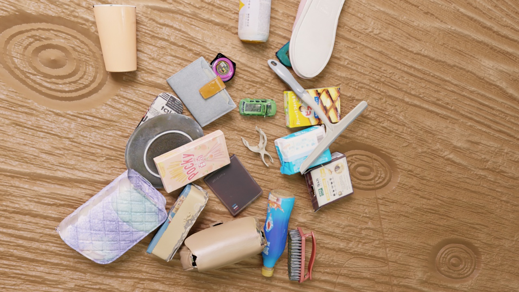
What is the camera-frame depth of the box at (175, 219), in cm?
83.0
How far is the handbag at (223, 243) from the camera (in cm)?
85.0
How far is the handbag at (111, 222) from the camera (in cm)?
77.8
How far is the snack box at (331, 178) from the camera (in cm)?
95.2
